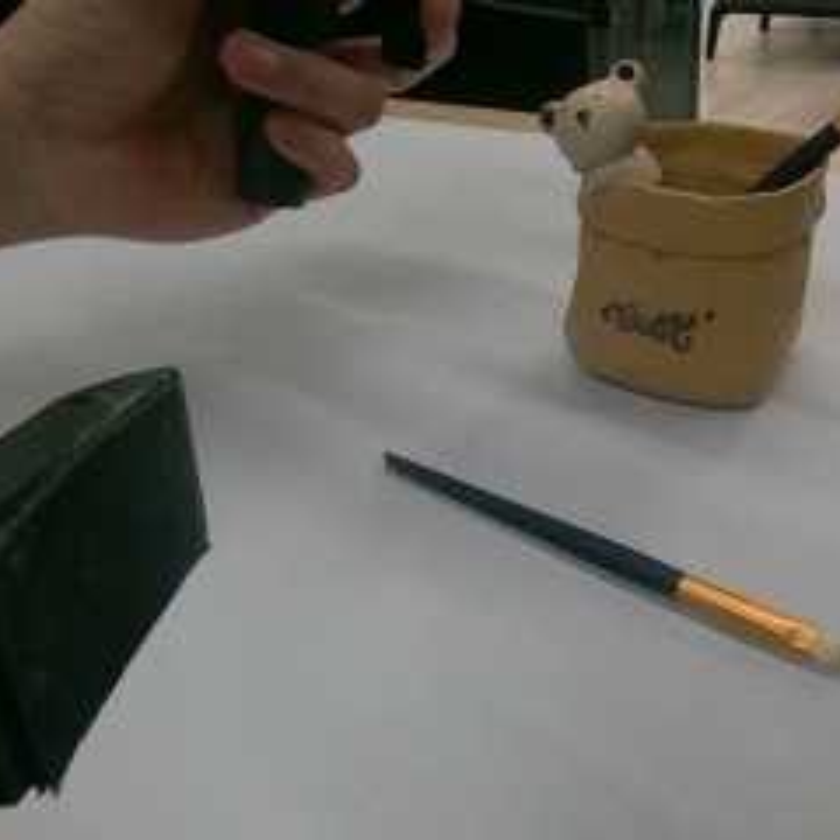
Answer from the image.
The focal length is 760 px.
(1) How wide does the tan bag-shaped holder measure? Use centimetres. A rough figure will do. Digits only.
Solution: 7
(2) Guess how far the tan bag-shaped holder is from the lens. Use centimetres. A rough figure will do. Digits only.
Solution: 23
